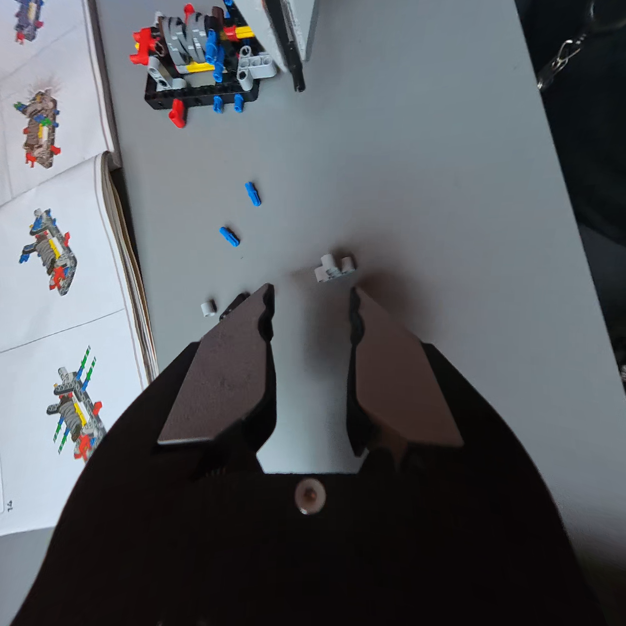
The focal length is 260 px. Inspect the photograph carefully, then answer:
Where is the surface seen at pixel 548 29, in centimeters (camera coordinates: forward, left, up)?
(18.5, -16.6, 20.0)

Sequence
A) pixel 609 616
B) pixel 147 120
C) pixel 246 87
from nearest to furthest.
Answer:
1. pixel 609 616
2. pixel 246 87
3. pixel 147 120

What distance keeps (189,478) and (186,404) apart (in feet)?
0.067

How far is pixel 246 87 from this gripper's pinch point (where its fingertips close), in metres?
0.141

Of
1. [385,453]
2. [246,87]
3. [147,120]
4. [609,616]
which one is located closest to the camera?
[385,453]

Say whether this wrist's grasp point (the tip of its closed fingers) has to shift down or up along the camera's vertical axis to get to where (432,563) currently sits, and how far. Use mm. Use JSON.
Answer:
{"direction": "down", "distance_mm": 55}

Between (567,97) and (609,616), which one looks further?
(567,97)

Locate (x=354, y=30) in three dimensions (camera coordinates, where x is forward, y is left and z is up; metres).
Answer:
(0.167, -0.026, 0.180)

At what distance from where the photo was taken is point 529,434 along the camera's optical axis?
0.424 ft

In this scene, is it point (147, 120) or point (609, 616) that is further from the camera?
point (147, 120)

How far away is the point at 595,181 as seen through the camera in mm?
193

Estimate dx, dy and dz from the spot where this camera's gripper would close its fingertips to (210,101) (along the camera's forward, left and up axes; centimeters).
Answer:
(3.5, 7.3, 13.5)

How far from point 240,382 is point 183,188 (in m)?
0.176

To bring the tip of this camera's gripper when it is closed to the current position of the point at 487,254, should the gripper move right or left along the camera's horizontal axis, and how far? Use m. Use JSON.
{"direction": "right", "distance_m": 0.093}

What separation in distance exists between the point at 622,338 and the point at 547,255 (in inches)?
7.88

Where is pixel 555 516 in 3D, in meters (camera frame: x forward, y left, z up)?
(0.051, -0.047, -0.039)

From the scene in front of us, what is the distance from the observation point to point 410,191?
0.152 meters

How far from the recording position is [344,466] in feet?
0.494

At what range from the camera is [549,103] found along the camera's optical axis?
19.5 centimetres

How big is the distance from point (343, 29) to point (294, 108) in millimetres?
57

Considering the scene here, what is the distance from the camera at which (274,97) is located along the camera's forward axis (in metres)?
0.179

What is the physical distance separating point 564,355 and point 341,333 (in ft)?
0.359

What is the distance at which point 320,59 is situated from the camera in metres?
0.172

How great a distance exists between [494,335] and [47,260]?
0.323 metres

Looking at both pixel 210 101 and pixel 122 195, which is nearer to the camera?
pixel 210 101

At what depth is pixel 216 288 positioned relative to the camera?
0.590 feet

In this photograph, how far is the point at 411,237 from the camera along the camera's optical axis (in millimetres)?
150
